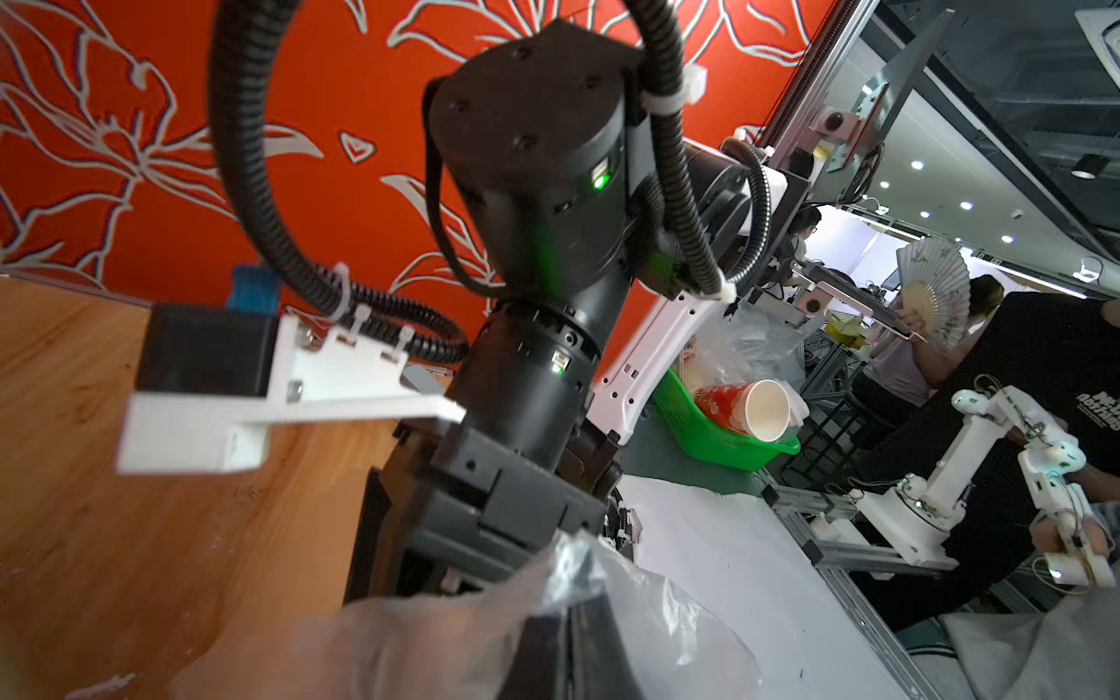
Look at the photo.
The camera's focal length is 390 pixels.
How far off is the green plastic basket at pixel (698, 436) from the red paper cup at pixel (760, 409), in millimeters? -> 140 mm
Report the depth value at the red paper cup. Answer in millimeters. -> 618 mm
